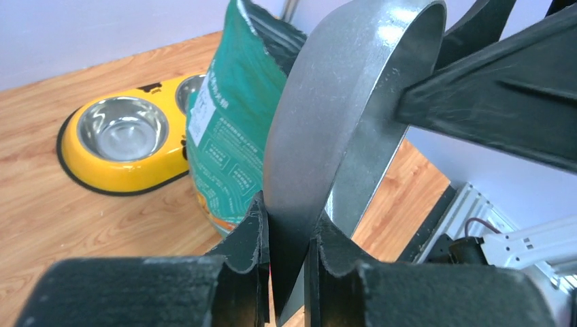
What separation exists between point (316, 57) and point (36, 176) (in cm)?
55.5

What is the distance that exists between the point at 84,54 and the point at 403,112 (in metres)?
0.672

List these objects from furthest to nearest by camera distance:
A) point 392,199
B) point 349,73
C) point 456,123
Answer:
point 392,199 > point 456,123 > point 349,73

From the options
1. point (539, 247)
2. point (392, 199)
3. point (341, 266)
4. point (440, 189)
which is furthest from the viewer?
point (440, 189)

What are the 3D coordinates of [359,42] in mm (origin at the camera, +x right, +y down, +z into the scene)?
(20, -38, 89)

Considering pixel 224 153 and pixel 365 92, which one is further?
pixel 224 153

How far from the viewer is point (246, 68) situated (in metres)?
0.238

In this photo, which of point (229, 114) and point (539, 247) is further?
point (539, 247)

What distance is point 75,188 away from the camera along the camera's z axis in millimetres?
472

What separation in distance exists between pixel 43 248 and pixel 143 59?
42.4 centimetres

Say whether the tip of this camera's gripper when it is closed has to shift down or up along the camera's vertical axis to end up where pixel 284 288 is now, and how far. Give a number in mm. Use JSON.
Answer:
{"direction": "down", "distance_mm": 27}

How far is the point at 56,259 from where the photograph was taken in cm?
41.6

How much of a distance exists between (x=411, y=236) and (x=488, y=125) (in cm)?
59.8

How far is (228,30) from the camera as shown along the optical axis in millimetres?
257

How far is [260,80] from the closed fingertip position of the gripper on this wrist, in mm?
121

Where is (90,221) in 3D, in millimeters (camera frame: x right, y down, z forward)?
(-317, 85, 455)

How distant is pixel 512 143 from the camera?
109mm

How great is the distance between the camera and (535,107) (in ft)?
0.342

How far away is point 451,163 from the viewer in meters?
0.807

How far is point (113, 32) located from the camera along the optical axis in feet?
1.889

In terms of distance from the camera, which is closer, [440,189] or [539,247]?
[539,247]

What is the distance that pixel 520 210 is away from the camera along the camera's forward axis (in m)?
0.745

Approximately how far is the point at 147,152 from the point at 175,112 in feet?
0.302

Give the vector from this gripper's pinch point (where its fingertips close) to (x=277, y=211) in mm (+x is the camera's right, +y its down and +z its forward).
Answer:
(-5, -1, -41)

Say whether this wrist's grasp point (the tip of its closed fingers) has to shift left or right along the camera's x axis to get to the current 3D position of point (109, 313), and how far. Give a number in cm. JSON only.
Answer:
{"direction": "left", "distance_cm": 1.8}

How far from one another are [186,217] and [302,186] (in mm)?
457

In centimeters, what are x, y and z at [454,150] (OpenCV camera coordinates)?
(43.5, -4.2, 79.4)
